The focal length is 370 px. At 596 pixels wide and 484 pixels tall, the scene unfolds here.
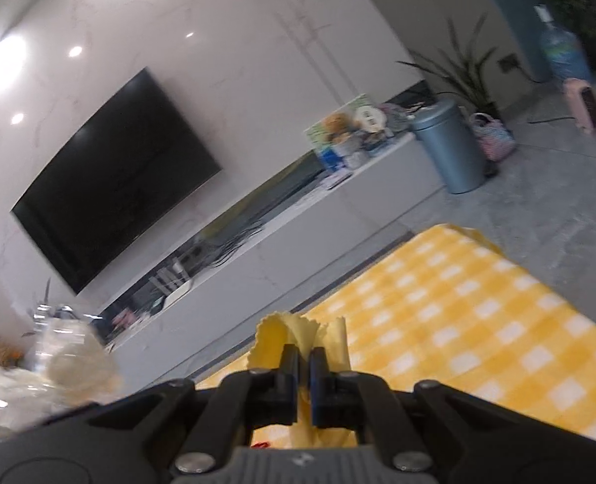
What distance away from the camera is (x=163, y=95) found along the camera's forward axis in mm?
1656

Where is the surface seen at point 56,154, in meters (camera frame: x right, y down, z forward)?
(-1.328, -0.504, 1.680)

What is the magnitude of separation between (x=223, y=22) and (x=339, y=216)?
119.3 centimetres

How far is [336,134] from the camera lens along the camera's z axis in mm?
1809

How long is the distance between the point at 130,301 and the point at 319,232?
1236 millimetres

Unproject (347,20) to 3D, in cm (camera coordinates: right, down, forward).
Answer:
(25.0, -118.4, 170.1)

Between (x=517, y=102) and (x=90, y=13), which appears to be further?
(x=517, y=102)

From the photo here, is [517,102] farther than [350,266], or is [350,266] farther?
[517,102]

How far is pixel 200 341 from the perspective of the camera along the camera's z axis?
1.899m

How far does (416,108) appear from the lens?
5.840ft

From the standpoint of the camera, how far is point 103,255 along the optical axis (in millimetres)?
1872

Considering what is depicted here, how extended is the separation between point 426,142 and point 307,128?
2.071 ft

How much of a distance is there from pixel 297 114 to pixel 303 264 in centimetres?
77.7

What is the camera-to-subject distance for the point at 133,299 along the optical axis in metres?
2.070

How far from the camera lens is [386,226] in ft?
5.807

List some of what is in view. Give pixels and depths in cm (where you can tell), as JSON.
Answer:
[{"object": "yellow checked cloth", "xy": [508, 311], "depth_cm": 35.9}, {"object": "yellow rag", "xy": [298, 331]}]

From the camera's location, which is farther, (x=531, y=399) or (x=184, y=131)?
(x=184, y=131)

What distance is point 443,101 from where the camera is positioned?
150.3 centimetres
